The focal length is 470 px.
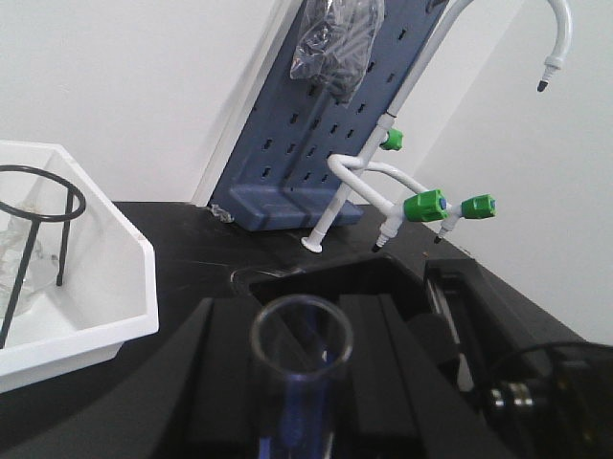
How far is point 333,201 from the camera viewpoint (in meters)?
0.850

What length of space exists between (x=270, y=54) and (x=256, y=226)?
0.272 m

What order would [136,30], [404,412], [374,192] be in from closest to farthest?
[404,412]
[136,30]
[374,192]

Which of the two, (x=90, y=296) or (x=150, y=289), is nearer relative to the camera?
(x=150, y=289)

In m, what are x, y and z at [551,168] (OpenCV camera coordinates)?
(0.652, -0.103, 1.209)

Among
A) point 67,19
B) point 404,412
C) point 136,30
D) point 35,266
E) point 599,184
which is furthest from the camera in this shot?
point 599,184

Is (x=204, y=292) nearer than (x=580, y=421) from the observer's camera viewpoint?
No

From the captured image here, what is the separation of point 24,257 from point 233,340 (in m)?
0.327

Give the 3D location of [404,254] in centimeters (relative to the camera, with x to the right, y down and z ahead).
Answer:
(25.8, 10.7, 111.0)

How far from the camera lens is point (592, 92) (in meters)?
1.144

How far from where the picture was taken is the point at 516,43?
125.5 cm

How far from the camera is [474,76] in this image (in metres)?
1.338

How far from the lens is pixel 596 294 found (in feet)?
3.771

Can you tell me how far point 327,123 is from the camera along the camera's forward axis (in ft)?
2.977

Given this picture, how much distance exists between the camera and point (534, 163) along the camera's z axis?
1234 mm

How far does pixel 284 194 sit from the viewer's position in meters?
0.926

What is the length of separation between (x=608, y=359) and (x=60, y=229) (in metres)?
0.428

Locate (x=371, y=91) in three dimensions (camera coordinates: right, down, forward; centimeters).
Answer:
(15.3, -23.7, 94.8)

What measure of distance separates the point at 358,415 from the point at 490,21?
1.338 m

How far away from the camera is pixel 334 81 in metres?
0.748

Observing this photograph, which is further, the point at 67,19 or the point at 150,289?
the point at 67,19

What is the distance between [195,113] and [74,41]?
20.9 cm

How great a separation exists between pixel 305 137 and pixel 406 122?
449 mm
